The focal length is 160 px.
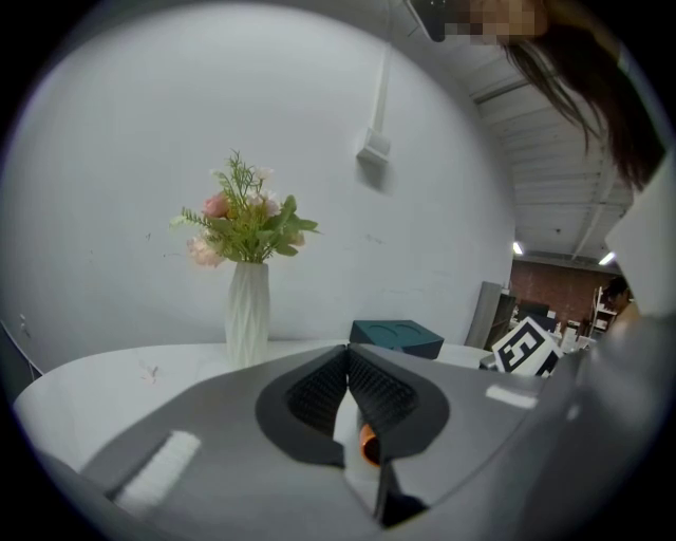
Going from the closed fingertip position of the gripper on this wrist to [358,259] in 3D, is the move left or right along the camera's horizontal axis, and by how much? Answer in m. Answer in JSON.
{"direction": "right", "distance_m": 0.046}

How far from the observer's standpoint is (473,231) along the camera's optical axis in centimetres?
69.9

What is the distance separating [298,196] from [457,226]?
0.70 meters

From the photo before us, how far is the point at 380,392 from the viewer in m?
0.07

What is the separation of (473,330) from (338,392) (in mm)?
1208

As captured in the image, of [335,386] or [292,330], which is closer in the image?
[335,386]

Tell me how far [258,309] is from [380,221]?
395 mm

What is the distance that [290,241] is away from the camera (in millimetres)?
248

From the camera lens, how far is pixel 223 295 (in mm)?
317

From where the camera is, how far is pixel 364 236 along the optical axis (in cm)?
44.2

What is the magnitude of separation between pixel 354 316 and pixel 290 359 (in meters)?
0.40

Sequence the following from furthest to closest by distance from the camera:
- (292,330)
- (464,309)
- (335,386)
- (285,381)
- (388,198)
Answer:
(464,309) > (388,198) > (292,330) > (335,386) > (285,381)

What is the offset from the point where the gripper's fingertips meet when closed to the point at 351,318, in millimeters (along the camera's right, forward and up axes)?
(27, 351, -97)

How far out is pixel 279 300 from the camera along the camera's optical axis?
37.5cm

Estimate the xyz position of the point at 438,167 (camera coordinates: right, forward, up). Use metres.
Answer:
(0.414, 0.533, 0.421)

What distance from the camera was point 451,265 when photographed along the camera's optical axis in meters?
0.64

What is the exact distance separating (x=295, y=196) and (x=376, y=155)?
0.25 meters

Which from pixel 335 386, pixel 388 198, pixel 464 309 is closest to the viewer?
pixel 335 386

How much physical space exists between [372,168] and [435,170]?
12.86 inches

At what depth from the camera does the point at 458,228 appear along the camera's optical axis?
2.072ft

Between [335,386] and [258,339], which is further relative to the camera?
[258,339]

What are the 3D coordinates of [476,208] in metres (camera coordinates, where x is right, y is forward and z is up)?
(0.770, 0.696, 0.335)

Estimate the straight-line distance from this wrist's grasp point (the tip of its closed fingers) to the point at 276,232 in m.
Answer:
0.17

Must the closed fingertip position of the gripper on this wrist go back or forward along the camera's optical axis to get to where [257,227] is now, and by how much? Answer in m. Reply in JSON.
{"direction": "forward", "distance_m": 0.077}

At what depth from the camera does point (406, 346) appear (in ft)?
1.10

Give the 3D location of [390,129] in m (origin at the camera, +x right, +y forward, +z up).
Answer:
(0.172, 0.424, 0.471)

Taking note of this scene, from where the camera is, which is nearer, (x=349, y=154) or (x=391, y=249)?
(x=349, y=154)
